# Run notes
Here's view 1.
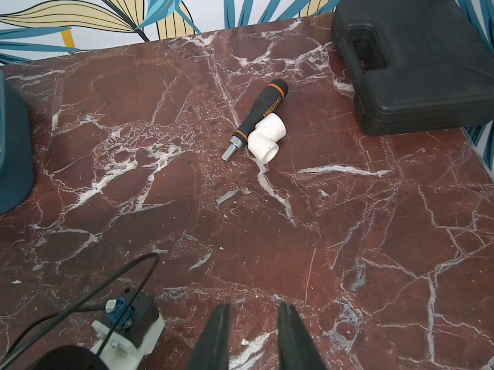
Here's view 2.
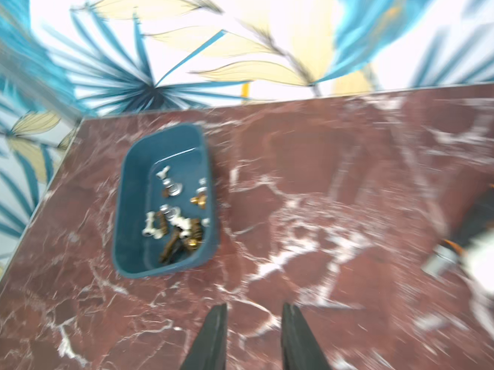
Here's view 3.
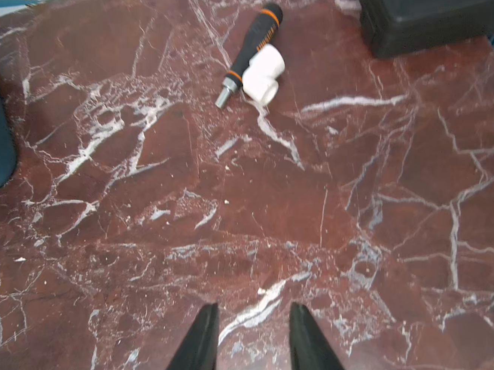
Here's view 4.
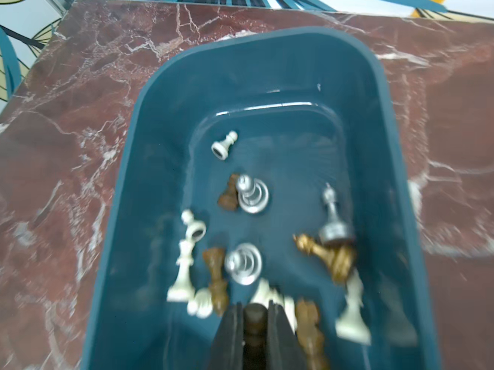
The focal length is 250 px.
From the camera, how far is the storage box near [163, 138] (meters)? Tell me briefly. Roughly 0.200 meters.
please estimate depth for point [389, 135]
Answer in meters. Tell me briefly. The depth is 0.129 meters.
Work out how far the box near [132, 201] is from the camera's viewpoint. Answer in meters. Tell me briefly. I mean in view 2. Close to 0.463 meters.
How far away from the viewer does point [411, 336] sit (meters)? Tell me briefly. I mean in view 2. Close to 0.303 meters.
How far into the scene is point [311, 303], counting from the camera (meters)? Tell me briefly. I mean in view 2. About 0.348 meters from the camera.
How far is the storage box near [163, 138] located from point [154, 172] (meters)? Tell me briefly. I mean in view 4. Estimated: 0.027 meters.
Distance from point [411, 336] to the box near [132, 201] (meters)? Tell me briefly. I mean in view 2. Roughly 0.455 meters.
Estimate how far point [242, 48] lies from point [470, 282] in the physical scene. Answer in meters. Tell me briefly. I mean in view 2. 0.466 meters or so.
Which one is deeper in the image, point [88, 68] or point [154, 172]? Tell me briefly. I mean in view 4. Point [88, 68] is further away.
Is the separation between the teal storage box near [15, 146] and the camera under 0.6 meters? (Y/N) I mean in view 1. Y
